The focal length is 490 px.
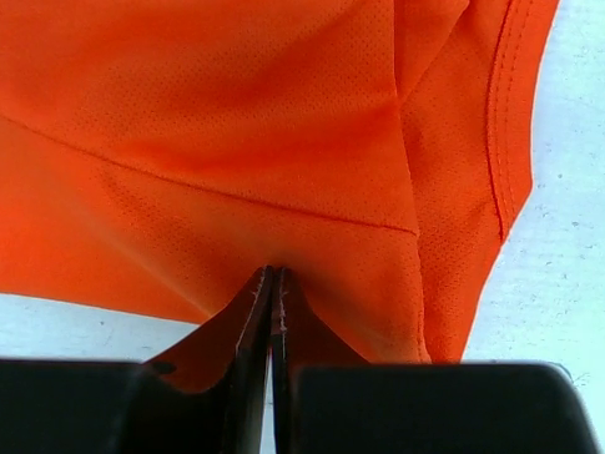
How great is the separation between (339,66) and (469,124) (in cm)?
4.5

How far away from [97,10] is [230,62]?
0.136ft

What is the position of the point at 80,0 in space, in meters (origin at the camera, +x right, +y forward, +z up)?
(-0.065, 0.140, 0.066)

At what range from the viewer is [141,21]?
14.1 centimetres

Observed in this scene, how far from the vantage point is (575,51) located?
0.483 feet

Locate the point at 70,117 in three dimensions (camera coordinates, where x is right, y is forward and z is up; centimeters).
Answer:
(-7.1, 14.7, 3.3)

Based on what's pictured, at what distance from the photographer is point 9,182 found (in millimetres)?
164

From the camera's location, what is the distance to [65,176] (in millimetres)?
156

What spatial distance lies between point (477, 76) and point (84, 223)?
0.446 feet

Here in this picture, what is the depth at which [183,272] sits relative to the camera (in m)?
0.164

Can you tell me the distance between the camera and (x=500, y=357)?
18.2cm

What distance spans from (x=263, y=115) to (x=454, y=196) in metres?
0.066

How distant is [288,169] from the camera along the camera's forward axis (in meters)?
0.151

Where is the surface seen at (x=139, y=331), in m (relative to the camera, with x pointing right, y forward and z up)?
(-0.063, 0.186, -0.040)

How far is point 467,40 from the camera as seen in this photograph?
145 mm

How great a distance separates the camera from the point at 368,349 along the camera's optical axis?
6.57 inches

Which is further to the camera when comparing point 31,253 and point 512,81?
point 31,253

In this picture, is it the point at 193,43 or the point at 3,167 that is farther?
the point at 3,167

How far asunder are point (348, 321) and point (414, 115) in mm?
70

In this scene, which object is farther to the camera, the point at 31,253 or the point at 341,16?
the point at 31,253

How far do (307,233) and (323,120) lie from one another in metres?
0.035
